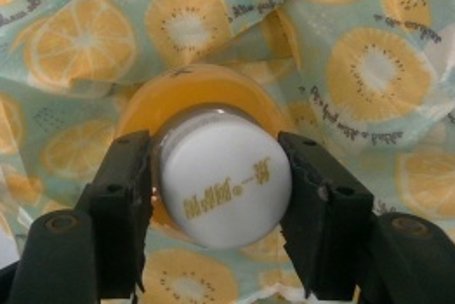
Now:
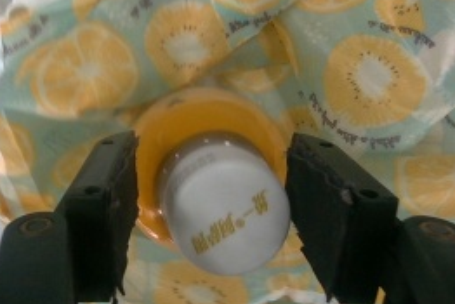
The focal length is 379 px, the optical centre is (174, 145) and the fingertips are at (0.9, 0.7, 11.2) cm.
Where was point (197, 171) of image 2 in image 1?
[193, 136]
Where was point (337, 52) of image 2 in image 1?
[342, 44]
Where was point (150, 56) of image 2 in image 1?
[149, 34]
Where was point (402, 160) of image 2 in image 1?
[403, 156]
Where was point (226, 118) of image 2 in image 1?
[227, 92]
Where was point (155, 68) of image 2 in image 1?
[154, 46]
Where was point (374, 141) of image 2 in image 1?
[375, 136]
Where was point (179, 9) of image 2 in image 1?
out of view
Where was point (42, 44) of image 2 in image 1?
[39, 16]
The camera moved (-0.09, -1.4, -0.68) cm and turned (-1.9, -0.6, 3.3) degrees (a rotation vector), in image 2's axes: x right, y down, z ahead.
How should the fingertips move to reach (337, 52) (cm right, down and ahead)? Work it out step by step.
Same point in image 1: (342, 44)
Lens distortion: small
With the camera's turn undone = (342, 44) rotated by (1.9, 0.6, -3.3) degrees = (342, 20)
Parallax in y = 20 - 52 = -32 px
Pixels from centre = 20 - 145 = -125 px
Depth = (focal length × move down - pixels from centre × move ahead) / parallax = (379 × (-1.4) - (-125) × (-0.68)) / (-32) = (-530.6 - 85) / (-32) = -615.6 / (-32) = 19.2 cm
Right of the camera = (x - centre x) × depth / focal length = (337 - 174) × 19.2 / 379 = 8.3 cm
Down from the camera = (y - centre y) × depth / focal length = (52 - 145) × 19.2 / 379 = -4.7 cm
Offset = (right, down, depth) - fingertips = (8.3, -4.7, 19.2) - (0.9, 0.7, 11.2) = (7.4, -5.4, 8.0) cm
Between the fingers? no
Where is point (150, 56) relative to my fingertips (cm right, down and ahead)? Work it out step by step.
Same point in image 1: (149, 34)
Lens distortion: small
With the camera's turn undone = (149, 34) rotated by (1.9, 0.6, -3.3) degrees = (146, 22)
Parallax in y = 22 - 56 = -34 px
Pixels from centre = 22 - 145 = -123 px
Depth = (focal length × move down - pixels from centre × move ahead) / parallax = (379 × (-1.4) - (-123) × (-0.68)) / (-34) = (-530.6 - 83.64) / (-34) = -614.24 / (-34) = 18.1 cm
Right of the camera = (x - centre x) × depth / focal length = (150 - 174) × 18.1 / 379 = -1.1 cm
Down from the camera = (y - centre y) × depth / focal length = (56 - 145) × 18.1 / 379 = -4.3 cm
Offset = (right, down, depth) - fingertips = (-1.1, -4.3, 18.1) - (0.9, 0.7, 11.2) = (-2.0, -5.0, 6.9) cm
Between the fingers? no
